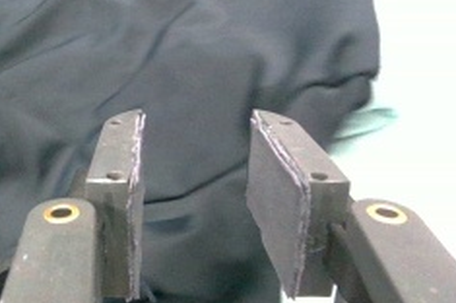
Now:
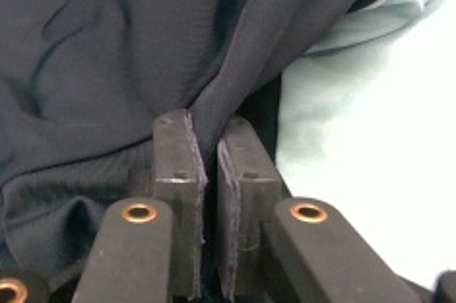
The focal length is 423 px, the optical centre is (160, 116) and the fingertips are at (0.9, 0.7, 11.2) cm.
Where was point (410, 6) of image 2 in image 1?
[388, 111]
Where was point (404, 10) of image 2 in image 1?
[385, 112]
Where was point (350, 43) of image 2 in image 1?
[349, 135]
